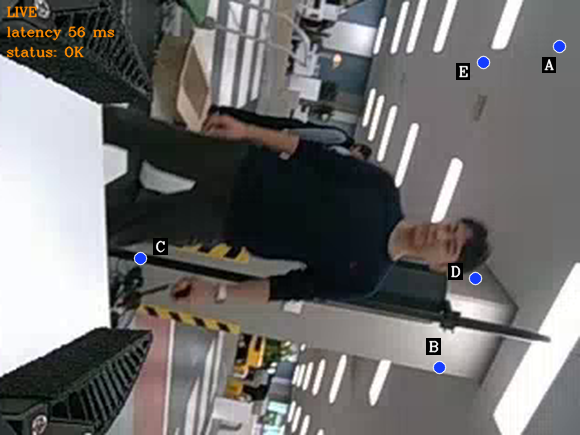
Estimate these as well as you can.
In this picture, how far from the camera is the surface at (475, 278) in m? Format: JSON {"estimate_m": 2.96}
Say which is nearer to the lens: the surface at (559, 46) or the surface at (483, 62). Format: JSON {"estimate": "surface at (559, 46)"}
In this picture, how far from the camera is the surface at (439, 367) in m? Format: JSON {"estimate_m": 2.92}
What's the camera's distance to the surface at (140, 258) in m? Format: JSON {"estimate_m": 1.92}
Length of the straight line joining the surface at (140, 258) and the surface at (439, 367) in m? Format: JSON {"estimate_m": 2.30}
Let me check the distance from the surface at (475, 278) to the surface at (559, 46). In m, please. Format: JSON {"estimate_m": 1.84}
